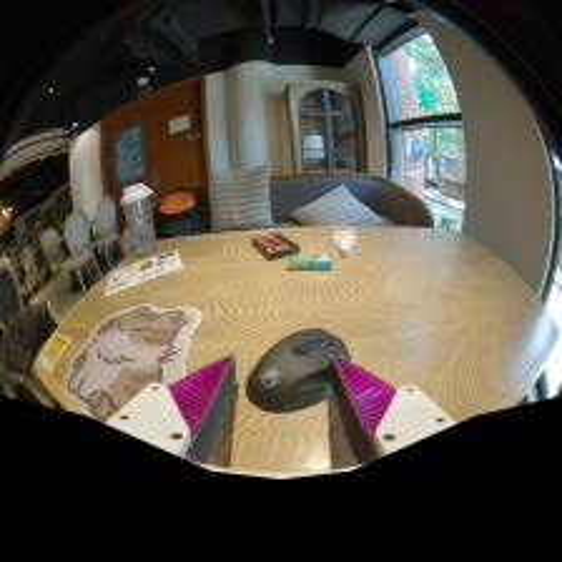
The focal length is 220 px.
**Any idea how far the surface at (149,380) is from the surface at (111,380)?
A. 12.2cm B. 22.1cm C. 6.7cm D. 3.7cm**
C.

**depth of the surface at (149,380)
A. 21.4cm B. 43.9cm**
A.

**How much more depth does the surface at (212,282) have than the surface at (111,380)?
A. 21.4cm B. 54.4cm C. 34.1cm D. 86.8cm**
A.

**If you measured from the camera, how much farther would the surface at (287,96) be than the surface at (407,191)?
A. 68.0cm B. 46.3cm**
A.

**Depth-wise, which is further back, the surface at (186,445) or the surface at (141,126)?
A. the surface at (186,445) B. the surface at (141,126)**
B.

